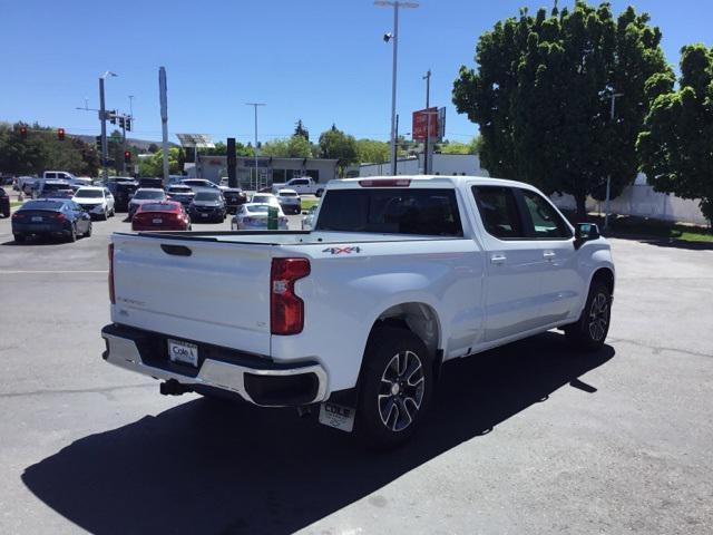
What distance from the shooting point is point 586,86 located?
3156 centimetres

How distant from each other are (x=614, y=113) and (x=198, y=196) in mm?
21876

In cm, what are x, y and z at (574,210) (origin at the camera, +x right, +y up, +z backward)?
(1431, 377, -4075)

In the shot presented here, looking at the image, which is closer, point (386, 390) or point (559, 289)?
point (386, 390)

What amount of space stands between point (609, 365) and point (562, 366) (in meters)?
0.56

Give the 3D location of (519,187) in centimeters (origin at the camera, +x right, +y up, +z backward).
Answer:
(160, 78, -609)

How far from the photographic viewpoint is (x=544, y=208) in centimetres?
639

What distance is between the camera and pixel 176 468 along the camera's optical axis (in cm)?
418

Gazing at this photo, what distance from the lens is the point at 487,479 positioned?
4066 mm

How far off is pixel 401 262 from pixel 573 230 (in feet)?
10.5

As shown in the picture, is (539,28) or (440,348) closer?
(440,348)

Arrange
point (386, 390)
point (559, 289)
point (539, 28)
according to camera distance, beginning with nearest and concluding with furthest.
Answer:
1. point (386, 390)
2. point (559, 289)
3. point (539, 28)

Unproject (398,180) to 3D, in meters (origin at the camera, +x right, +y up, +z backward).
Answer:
(0.38, 0.79, -5.64)

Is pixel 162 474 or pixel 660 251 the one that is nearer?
pixel 162 474

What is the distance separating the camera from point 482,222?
5371 millimetres

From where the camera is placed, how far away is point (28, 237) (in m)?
20.3

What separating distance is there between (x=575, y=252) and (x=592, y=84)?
1110 inches

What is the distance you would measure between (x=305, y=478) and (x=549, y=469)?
166 centimetres

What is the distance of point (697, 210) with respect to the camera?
30.3 meters

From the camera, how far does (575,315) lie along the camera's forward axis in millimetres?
6809

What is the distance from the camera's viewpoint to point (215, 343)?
3951mm

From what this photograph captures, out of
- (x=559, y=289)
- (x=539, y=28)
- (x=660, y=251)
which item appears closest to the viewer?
(x=559, y=289)

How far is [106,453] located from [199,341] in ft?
3.90
